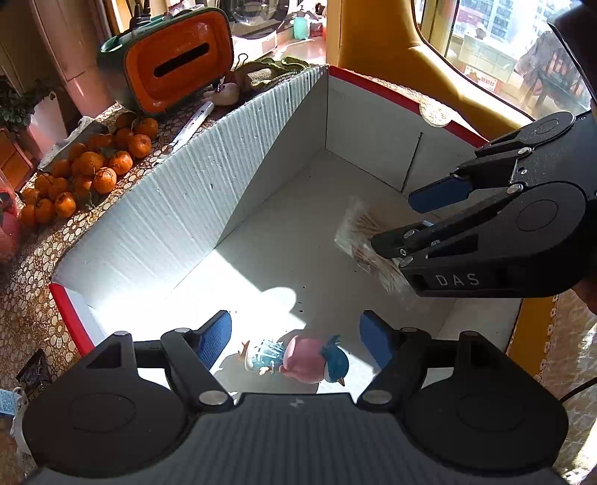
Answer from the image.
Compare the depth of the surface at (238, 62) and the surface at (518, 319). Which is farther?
surface at (238, 62)
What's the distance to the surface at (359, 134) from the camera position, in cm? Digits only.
25.0
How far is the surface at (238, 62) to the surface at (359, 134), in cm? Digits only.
28.7
